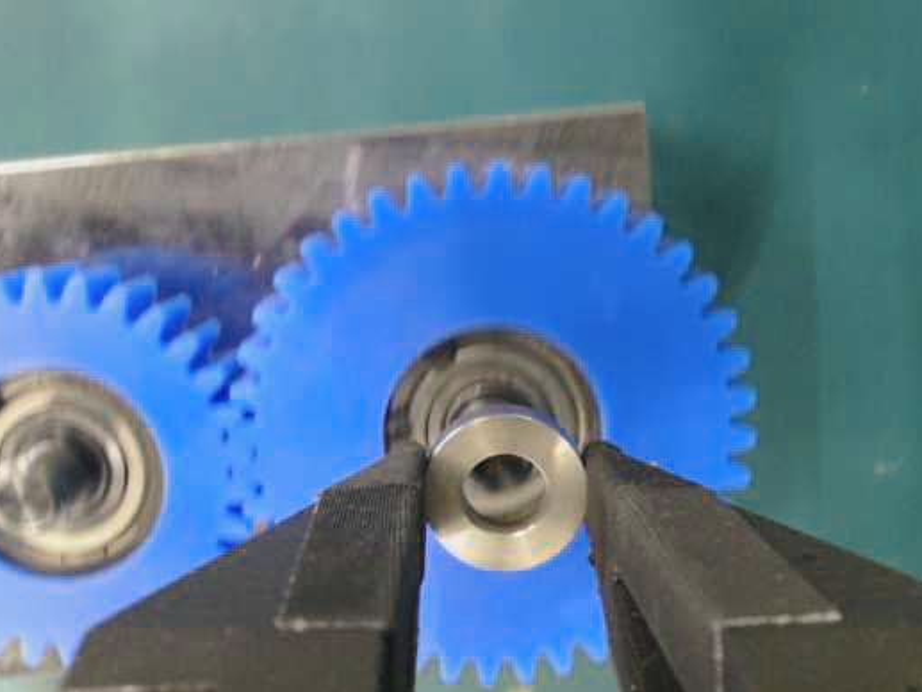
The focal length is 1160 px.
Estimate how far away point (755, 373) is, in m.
0.251
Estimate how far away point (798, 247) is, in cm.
24.5
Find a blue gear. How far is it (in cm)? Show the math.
Location: (72, 320)
Edge pixels: (63, 266), (63, 659)
Span in the image = 659 − 266 = 393 px
True span ≈ 6.5 cm
Distance from the camera = focal length × true span / span in the image = 1160 × 6.5 / 393 = 19.2 cm
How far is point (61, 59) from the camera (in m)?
0.234
